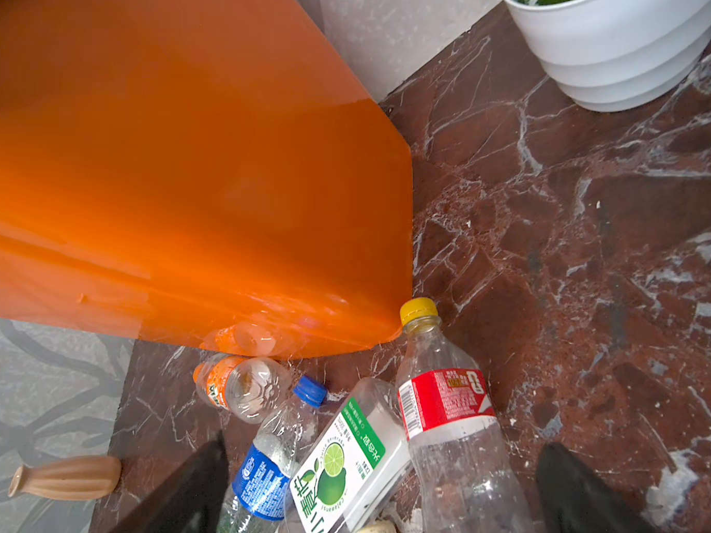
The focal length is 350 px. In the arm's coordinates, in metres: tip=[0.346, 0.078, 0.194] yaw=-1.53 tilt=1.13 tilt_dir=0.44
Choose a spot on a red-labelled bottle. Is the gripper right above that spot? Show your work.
Red-labelled bottle: pixel (447, 402)
Going straight down, the gripper lands at: (558, 462)
Gap right in the picture ~ -0.043 m
Gap up in the picture ~ 0.032 m
Picture right, in the arm's axes = (cos(yaw), sin(yaw)) = (cos(-1.53), sin(-1.53)) = (0.041, -0.999)
Picture up, in the arm's axes = (-sin(yaw), cos(yaw)) = (0.999, 0.041)
Move = gap right * picture right + gap up * picture up = -0.043 * (0.041, -0.999) + 0.032 * (0.999, 0.041) = (0.030, 0.044) m
Goal = tip + move = (0.346, 0.078) + (0.030, 0.044) = (0.376, 0.122) m
Distance to move = sqrt(0.030**2 + 0.044**2) = 0.053 m
Lined up (within 0.02 m)? 0.053 >= 0.02, so no
